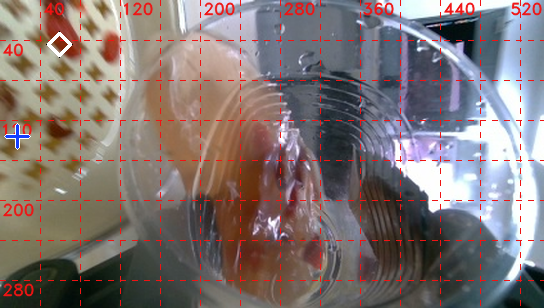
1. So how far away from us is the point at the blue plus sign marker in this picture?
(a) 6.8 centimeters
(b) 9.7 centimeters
b
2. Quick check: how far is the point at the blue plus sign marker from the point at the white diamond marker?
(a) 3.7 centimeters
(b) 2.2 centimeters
a
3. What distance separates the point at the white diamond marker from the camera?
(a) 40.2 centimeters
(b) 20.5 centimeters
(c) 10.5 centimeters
c
